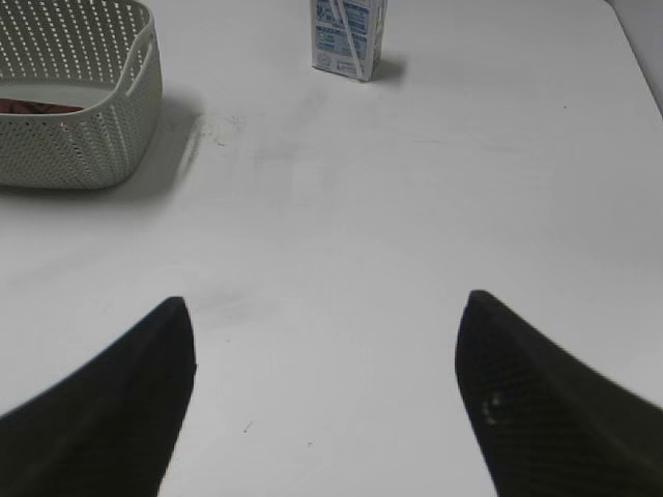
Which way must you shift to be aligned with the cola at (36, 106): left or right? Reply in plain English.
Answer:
Looks like left.
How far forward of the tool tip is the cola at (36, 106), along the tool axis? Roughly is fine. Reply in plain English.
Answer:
Still 32 centimetres.
